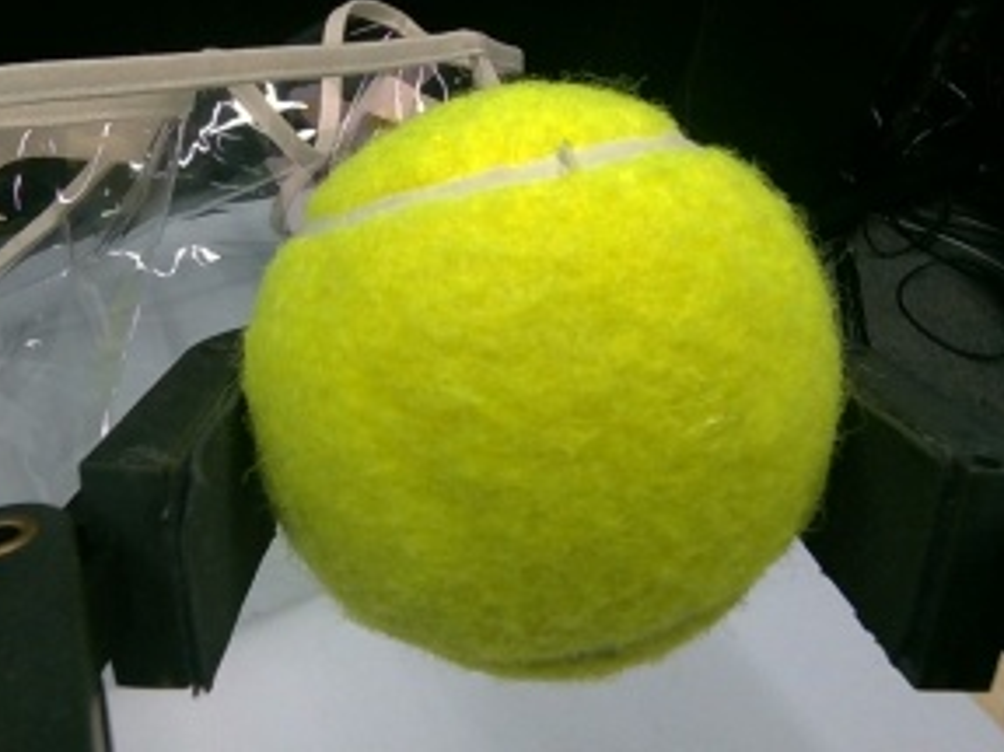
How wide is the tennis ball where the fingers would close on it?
5.6 cm.
